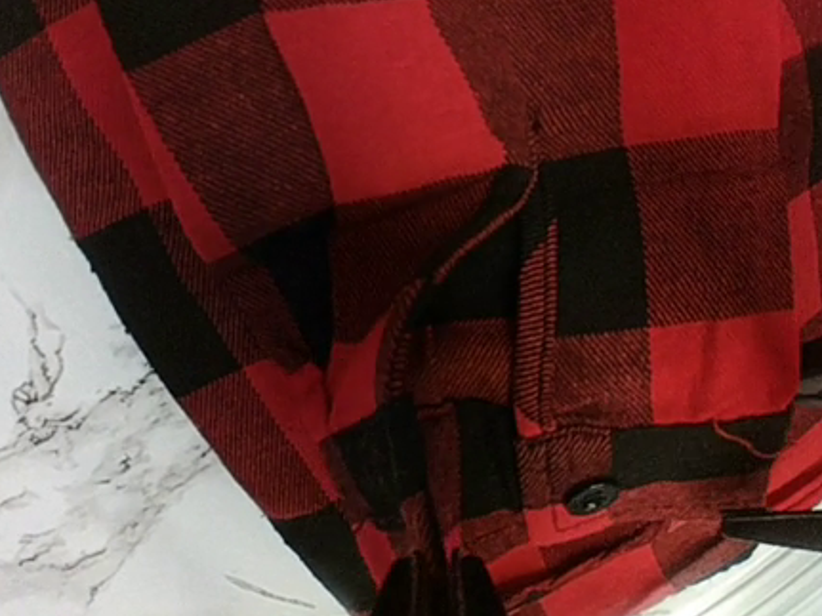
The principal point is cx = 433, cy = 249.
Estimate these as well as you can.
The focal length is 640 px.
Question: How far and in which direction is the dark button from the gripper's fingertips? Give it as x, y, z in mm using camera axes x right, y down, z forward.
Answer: 31, -2, 30

